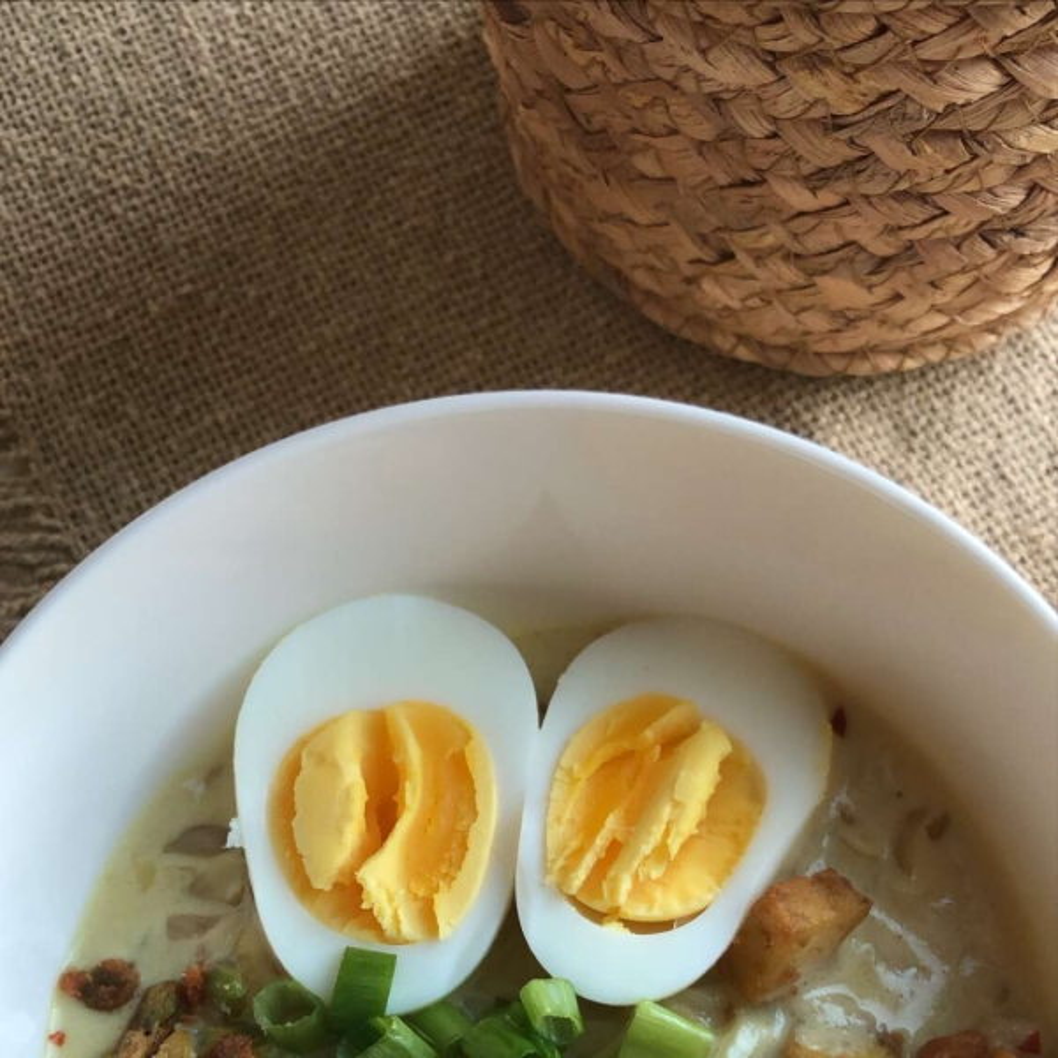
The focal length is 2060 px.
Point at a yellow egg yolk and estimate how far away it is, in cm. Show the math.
Position in the image: (387, 822)
Endpoints: (367, 938), (408, 702)
Size in the image = sqrt((408 - 367)**2 + (938 - 702)**2) = 240 px
Physical size ~ 3.1 cm
Depth = focal length * physical size / size in the image = 2060 * 3.1 / 240 = 26.6 cm
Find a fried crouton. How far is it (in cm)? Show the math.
Position in the image: (792, 931)
Endpoints: (734, 983), (850, 884)
Size in the image = sqrt((850 - 734)**2 + (983 - 884)**2) = 153 px
Physical size ~ 2.0 cm
Depth = focal length * physical size / size in the image = 2060 * 2.0 / 153 = 26.9 cm
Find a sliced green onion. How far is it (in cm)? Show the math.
Position in the image: (362, 986)
Endpoints: (341, 1030), (378, 953)
Size in the image = sqrt((378 - 341)**2 + (1030 - 953)**2) = 85 px
Physical size ~ 1.1 cm
Depth = focal length * physical size / size in the image = 2060 * 1.1 / 85 = 26.7 cm
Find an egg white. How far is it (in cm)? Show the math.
Position in the image: (379, 679)
Endpoints: (390, 1011), (401, 598)
Size in the image = sqrt((401 - 390)**2 + (1011 - 598)**2) = 413 px
Physical size ~ 5.5 cm
Depth = focal length * physical size / size in the image = 2060 * 5.5 / 413 = 27.4 cm
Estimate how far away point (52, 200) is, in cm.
31.5
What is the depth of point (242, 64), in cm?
32.4
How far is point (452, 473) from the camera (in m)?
0.27
